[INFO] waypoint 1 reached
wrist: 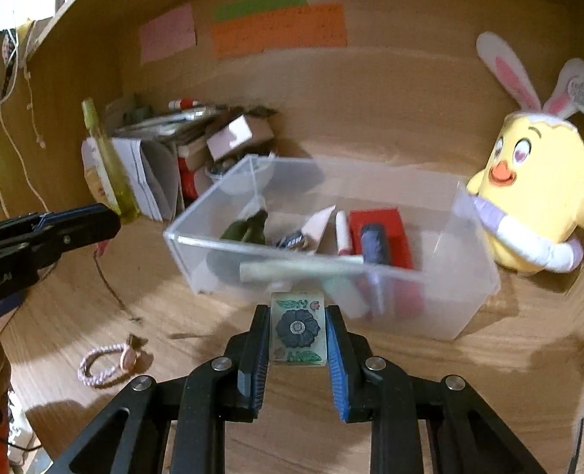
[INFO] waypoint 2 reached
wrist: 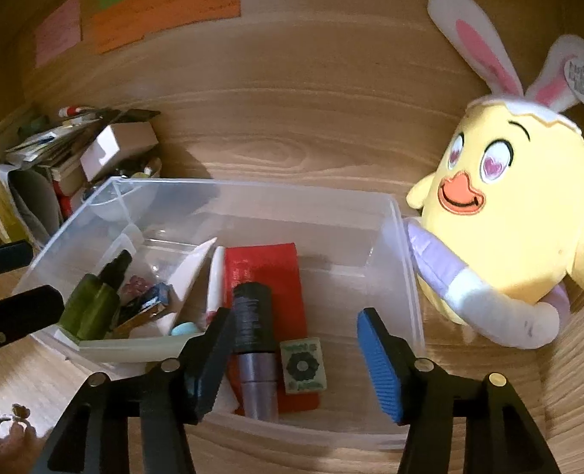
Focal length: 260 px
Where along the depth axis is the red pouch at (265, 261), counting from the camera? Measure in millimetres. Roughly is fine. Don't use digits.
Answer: One hundred ninety-six millimetres.
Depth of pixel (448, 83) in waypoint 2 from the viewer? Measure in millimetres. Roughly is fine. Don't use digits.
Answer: One hundred seventy-nine millimetres.
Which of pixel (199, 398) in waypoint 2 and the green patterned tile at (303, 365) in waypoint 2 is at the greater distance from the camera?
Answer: The green patterned tile at (303, 365) in waypoint 2.
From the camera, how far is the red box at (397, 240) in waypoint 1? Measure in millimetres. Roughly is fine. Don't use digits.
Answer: Two hundred fifty millimetres.
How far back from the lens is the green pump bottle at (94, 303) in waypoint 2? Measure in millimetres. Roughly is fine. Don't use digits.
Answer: One hundred fifty-four millimetres.
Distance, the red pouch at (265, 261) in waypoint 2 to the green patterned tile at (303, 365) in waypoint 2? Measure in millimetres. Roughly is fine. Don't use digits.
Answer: Eighty-two millimetres.
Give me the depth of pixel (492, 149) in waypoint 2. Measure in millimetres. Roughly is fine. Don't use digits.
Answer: One hundred eighteen millimetres.
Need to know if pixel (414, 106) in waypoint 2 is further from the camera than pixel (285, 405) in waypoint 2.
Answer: Yes.
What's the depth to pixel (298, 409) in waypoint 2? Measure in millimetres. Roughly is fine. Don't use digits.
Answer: One hundred thirty-six millimetres.
